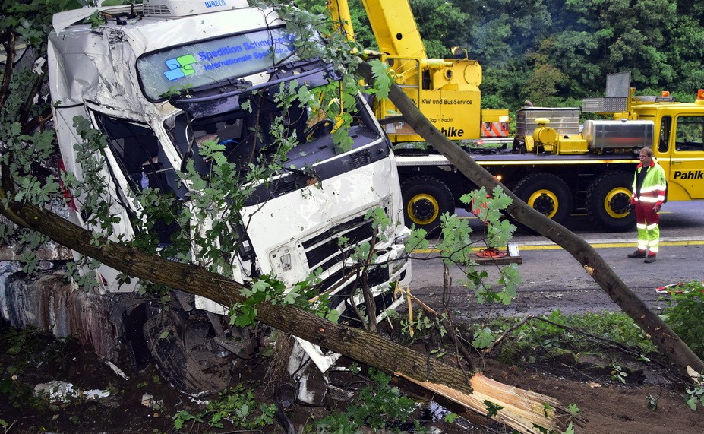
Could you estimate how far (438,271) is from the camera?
8320 mm

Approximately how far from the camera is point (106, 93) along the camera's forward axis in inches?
199

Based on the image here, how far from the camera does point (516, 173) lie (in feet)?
33.8

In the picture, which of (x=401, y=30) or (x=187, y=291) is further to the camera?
(x=401, y=30)

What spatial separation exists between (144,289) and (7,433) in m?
1.39

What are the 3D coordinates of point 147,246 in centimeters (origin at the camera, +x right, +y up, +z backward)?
(-154, -22, -496)

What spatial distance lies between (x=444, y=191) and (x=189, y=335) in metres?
5.71

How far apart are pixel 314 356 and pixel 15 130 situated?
3032 millimetres

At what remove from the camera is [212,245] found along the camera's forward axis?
14.9 ft

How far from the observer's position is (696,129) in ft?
33.8

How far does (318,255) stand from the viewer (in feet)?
16.1

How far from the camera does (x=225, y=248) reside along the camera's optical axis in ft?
15.0

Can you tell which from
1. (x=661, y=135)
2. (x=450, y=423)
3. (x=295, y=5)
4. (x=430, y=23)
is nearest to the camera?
(x=450, y=423)

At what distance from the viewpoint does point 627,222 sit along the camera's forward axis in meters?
10.3

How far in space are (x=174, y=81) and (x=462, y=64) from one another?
664cm

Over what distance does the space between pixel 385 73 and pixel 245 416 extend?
263 cm

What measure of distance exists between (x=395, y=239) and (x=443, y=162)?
4.66 metres

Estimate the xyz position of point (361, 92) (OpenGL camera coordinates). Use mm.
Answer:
(80, 1001, -5282)

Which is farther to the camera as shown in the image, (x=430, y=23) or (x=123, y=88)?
(x=430, y=23)

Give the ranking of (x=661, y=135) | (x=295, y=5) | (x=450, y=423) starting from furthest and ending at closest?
1. (x=661, y=135)
2. (x=295, y=5)
3. (x=450, y=423)

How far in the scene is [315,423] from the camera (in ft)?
14.8

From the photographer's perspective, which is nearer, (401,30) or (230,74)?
(230,74)

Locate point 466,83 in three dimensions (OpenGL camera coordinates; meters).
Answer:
(1.87, 2.17, -10.66)
